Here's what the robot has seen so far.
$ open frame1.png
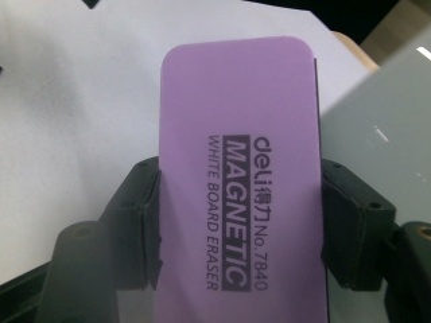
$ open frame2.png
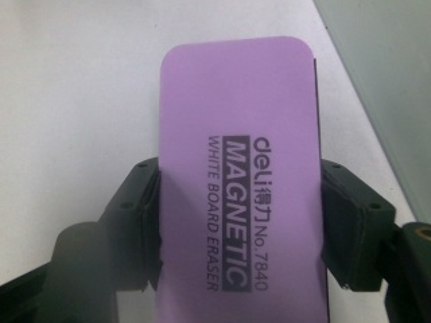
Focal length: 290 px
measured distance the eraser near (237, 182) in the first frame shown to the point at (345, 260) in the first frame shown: 3.1 centimeters
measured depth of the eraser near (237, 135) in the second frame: 8.0 centimeters
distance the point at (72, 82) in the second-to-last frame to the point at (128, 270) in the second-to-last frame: 16.6 centimeters
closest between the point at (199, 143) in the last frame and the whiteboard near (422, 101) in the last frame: the point at (199, 143) in the last frame
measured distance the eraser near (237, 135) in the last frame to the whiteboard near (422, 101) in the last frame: 7.9 centimeters
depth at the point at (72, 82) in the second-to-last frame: 19.4 centimeters
